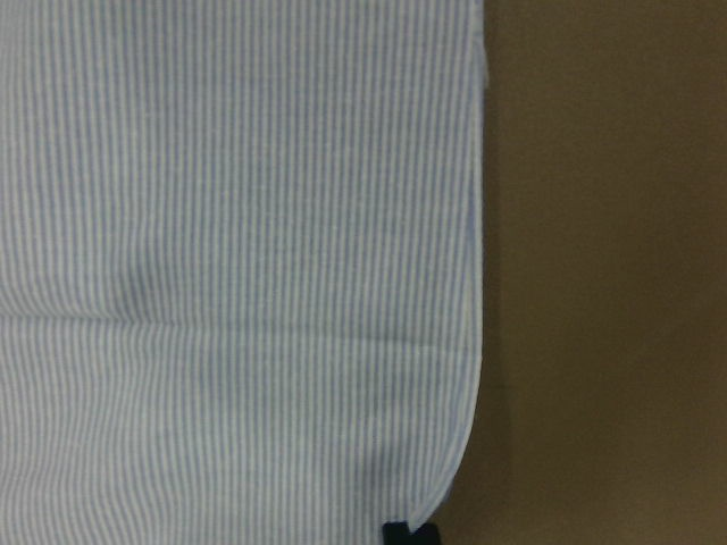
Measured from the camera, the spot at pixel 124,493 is 16.1 cm away.
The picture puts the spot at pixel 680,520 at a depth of 15.4 cm.
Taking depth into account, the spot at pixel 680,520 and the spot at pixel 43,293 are 19.8 cm apart.
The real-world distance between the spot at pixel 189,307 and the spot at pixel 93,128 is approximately 5.6 cm.
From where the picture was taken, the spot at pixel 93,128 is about 14.6 cm away.
